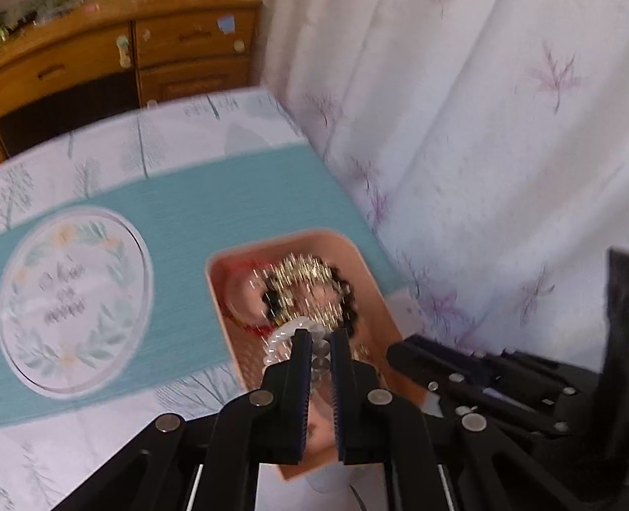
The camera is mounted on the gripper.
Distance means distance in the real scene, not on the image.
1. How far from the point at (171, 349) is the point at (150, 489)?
8.2in
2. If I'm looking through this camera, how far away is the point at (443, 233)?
15.2in
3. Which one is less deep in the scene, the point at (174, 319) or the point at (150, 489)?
the point at (150, 489)
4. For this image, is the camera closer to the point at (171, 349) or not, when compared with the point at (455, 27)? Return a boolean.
true
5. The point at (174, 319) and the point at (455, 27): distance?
17.7in
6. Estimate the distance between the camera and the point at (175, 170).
12.9in
